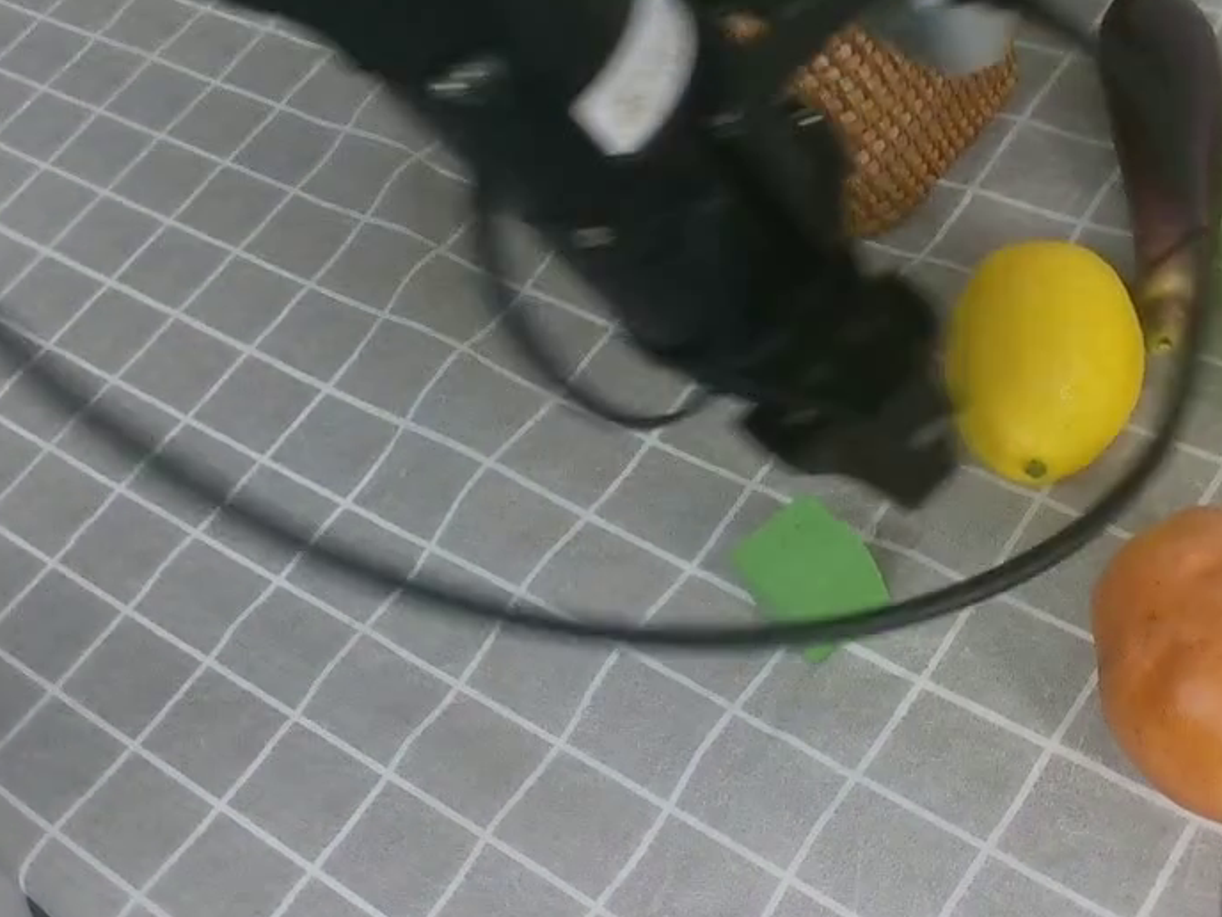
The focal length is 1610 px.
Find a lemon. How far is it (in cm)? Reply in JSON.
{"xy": [1047, 343], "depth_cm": 51.9}
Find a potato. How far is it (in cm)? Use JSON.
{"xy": [1221, 672], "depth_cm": 44.3}
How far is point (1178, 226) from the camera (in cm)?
56.7
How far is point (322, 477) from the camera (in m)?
0.640
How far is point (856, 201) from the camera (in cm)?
62.5
